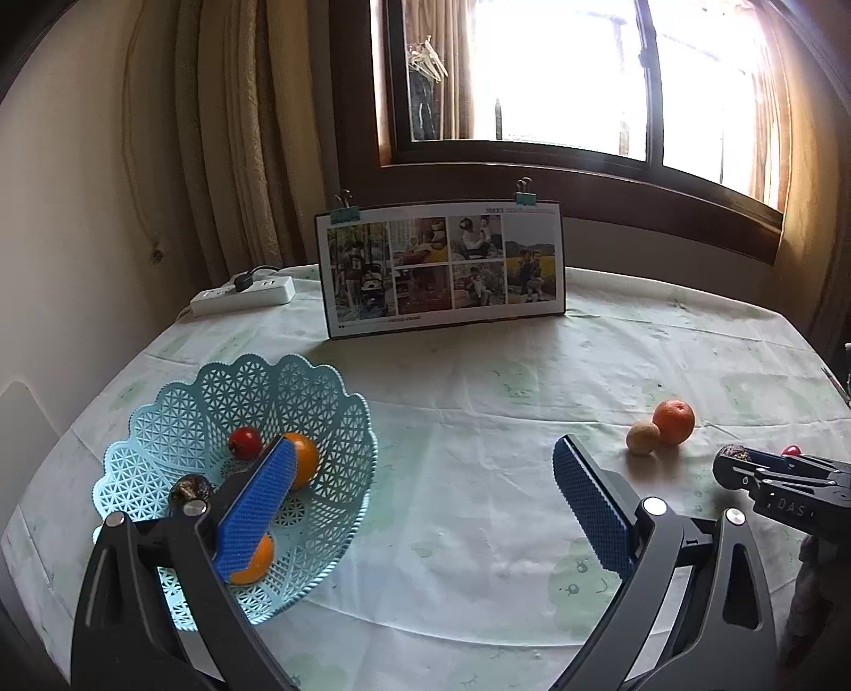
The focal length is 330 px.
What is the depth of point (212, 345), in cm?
36.7
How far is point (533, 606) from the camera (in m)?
0.13
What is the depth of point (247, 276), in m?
0.46
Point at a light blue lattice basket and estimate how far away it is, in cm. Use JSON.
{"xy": [178, 435], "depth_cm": 20.9}
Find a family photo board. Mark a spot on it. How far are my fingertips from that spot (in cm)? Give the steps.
Where the fingertips would meet: pixel (421, 433), depth ~ 13.1 cm
Family photo board: pixel (459, 262), depth ~ 35.7 cm
Ahead = object depth - fingertip depth = 35.7 - 13.1 = 22.6 cm
Right of the fingertips ~ 4.2 cm
Down from the fingertips ~ -13.1 cm
Straight-line distance = sqrt(ahead**2 + right**2 + down**2) = sqrt(22.6**2 + 4.2**2 + (-13.1)**2) = 26.5 cm
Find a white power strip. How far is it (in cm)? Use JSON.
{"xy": [270, 291], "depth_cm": 44.6}
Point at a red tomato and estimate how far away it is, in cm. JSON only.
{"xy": [243, 442], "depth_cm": 21.0}
